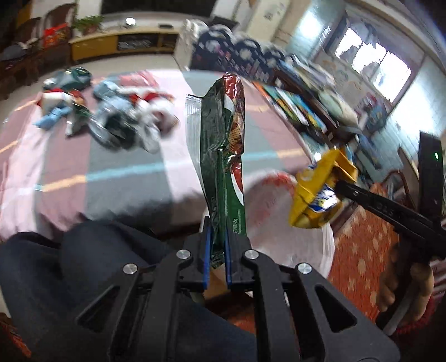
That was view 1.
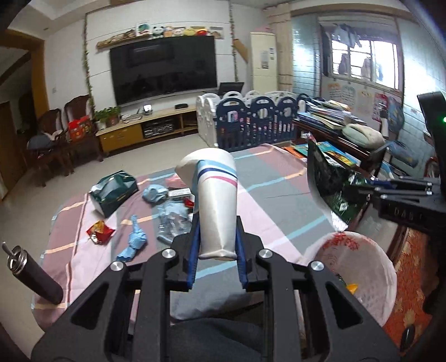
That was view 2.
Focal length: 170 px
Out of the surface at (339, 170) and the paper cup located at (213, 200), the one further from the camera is the surface at (339, 170).
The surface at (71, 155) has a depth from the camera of 199 centimetres.
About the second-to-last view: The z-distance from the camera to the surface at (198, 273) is 7 centimetres.
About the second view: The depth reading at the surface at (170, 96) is 242 centimetres.
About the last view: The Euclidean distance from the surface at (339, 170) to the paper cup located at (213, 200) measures 16 centimetres.
